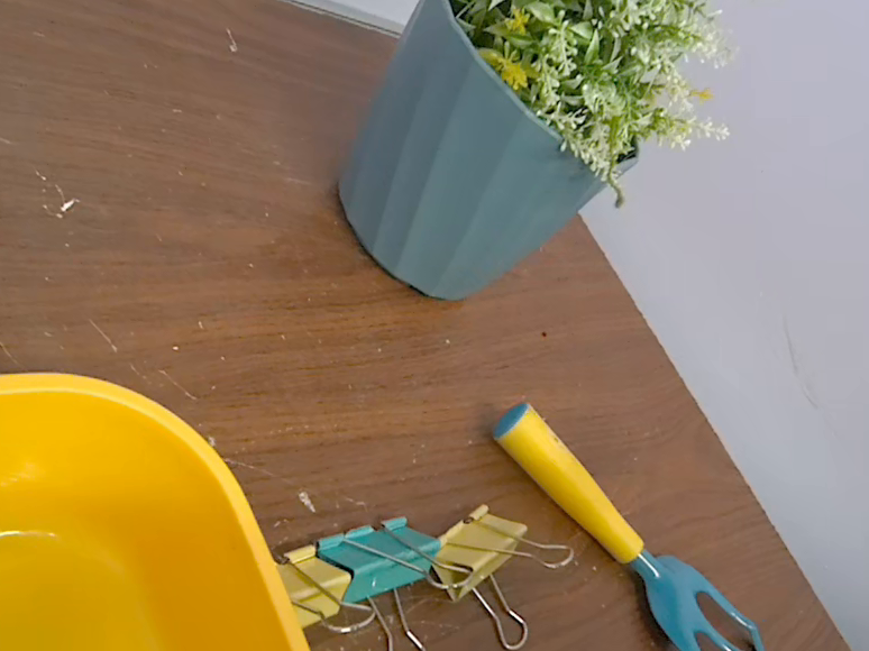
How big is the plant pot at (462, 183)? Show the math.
Actual size: about 11.3 cm
Opposite edges: (385, 76), (517, 262)
Size in the image = sqrt((517 - 385)^2 + (262 - 76)^2) = 228 px
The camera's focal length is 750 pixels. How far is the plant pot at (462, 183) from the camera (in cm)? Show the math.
Depth = focal length * actual size / size in the image = 750 * 11.3 / 228 = 37.2 cm
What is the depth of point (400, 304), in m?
0.426
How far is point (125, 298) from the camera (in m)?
0.324
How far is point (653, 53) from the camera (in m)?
0.334
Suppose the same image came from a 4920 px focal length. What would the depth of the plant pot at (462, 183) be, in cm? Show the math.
Depth = focal length * actual size / size in the image = 4920 * 11.3 / 228 = 243.8 cm
